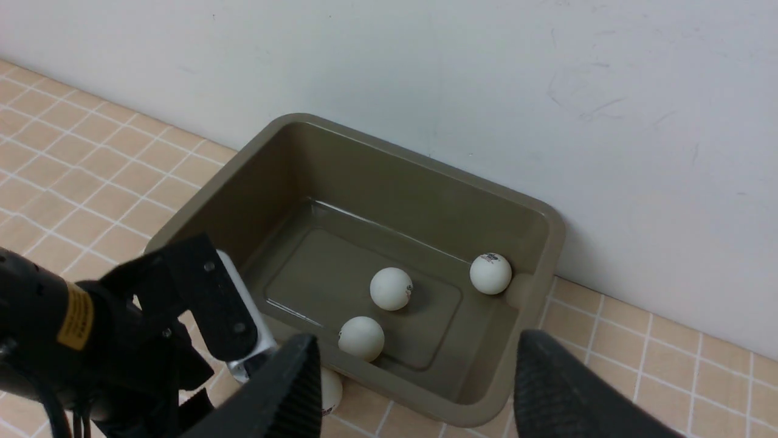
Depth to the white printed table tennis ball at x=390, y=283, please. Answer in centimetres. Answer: 50
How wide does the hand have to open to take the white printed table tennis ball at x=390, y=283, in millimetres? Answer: 39
